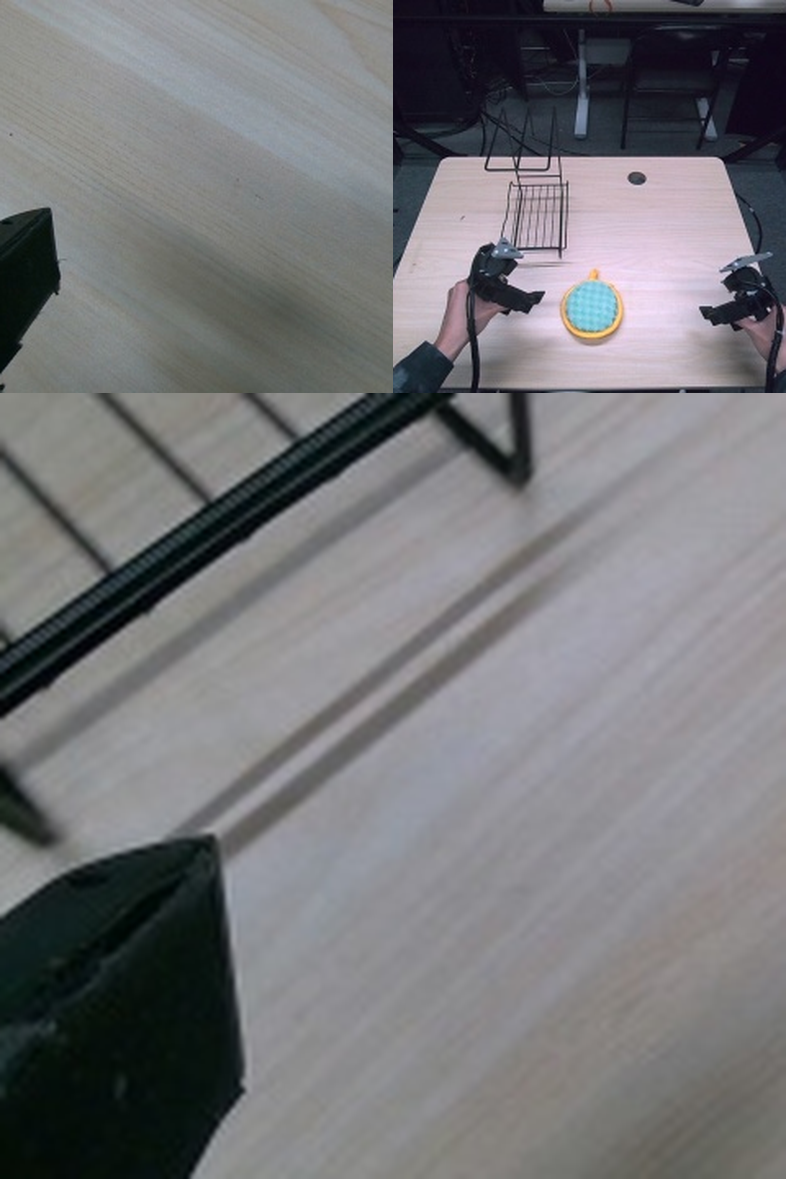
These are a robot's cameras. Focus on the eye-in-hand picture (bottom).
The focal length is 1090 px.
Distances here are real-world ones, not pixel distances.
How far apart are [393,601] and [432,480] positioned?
2.7 centimetres

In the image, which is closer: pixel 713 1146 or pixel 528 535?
pixel 713 1146

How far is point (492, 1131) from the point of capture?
0.549ft

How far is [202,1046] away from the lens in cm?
8.9

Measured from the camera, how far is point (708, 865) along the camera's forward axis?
176mm

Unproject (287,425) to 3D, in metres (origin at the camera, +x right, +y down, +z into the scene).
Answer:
(-0.019, -0.070, 0.223)

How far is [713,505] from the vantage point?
7.93 inches

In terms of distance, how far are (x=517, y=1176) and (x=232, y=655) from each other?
4.08 inches

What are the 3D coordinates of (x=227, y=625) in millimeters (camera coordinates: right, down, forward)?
(-28, -29, 209)

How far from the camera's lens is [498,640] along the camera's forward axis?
0.651 feet

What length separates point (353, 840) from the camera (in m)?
0.19

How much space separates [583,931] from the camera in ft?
0.58

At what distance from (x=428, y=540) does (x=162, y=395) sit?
63 mm

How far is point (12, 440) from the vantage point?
0.23 metres

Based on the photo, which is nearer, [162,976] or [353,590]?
[162,976]

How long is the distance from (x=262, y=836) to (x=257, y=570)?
0.05 meters

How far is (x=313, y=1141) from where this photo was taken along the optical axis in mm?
172

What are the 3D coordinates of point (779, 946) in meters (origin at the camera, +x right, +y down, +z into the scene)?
(0.063, 0.026, 0.169)

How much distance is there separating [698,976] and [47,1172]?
0.398 ft

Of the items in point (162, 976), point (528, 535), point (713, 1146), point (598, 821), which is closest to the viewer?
point (162, 976)

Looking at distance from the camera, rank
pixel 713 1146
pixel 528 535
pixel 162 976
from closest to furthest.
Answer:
pixel 162 976, pixel 713 1146, pixel 528 535

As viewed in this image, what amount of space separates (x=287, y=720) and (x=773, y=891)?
0.09 meters

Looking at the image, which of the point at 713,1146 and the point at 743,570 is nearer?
the point at 713,1146
